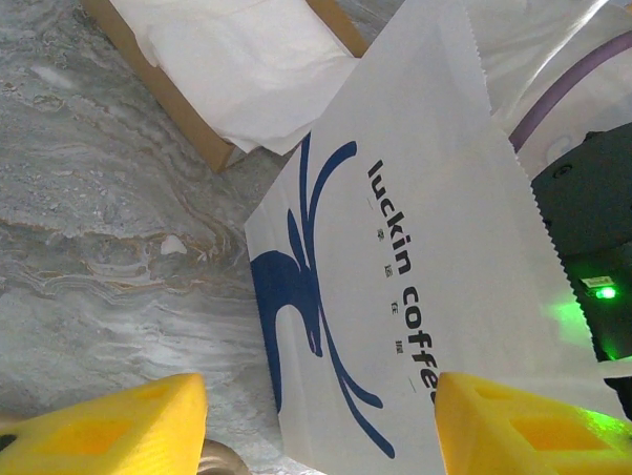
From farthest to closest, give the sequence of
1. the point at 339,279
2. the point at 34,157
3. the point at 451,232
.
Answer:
the point at 34,157 > the point at 339,279 > the point at 451,232

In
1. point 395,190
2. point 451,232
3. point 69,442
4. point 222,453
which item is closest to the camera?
point 69,442

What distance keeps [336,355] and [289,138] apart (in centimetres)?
16.3

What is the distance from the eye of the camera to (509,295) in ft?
0.449

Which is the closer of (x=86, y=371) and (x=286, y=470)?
(x=86, y=371)

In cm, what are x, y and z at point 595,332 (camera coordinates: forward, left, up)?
(12.4, -8.6, -2.9)

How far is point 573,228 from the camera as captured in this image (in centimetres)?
12.4

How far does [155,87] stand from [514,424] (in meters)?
0.391

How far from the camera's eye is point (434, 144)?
158 mm

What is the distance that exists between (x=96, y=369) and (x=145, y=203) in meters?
0.140

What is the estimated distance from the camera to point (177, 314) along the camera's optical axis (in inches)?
13.56

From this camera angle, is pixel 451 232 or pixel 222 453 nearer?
pixel 451 232

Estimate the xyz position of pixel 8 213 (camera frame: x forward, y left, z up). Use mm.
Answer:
(313, 236, 18)

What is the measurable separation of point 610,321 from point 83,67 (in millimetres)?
426

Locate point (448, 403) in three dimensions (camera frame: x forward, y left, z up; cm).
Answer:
(8.4, -2.7, -3.4)

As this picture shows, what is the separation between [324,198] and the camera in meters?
0.238

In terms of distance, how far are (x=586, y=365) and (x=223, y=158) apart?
1.030 ft

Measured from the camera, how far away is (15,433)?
0.064 meters

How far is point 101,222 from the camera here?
33.9 cm

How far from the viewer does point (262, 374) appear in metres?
0.360

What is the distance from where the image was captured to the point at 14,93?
339 millimetres

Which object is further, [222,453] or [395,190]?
[222,453]

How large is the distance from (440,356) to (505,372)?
0.031 m
